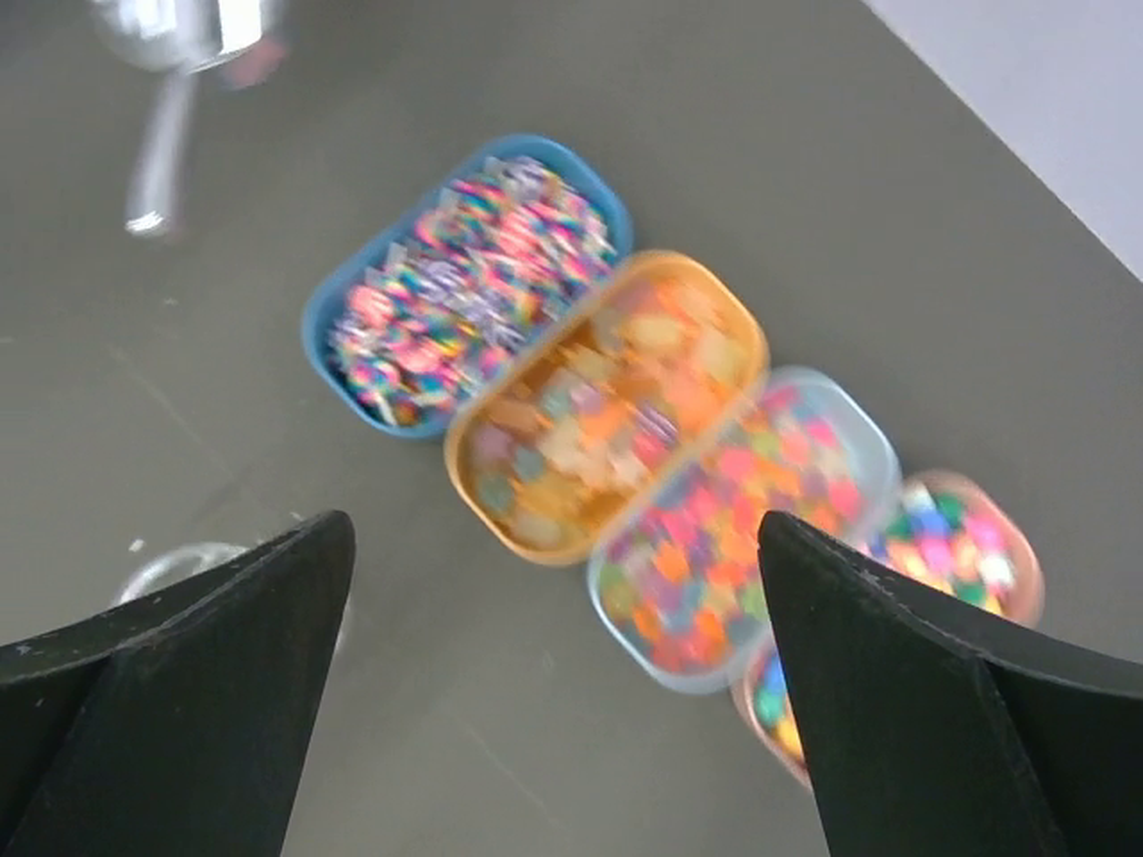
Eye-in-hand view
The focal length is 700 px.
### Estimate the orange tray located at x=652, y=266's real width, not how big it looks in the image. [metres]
Approx. 0.104 m

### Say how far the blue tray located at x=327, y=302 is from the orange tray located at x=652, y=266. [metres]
Approx. 0.186 m

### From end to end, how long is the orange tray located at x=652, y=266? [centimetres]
Approx. 19.4 cm

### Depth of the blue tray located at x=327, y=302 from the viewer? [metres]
Approx. 0.389 m

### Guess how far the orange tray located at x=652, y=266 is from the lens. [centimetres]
Approx. 40.9 cm

